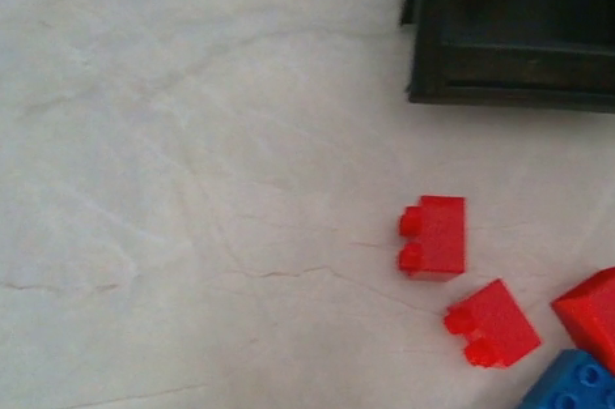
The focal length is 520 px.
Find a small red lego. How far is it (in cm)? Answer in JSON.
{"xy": [500, 335], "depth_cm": 20.4}
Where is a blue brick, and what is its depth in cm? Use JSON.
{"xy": [581, 396], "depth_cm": 21.4}
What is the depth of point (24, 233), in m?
0.22
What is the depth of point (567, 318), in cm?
23.1
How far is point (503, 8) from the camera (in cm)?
26.1
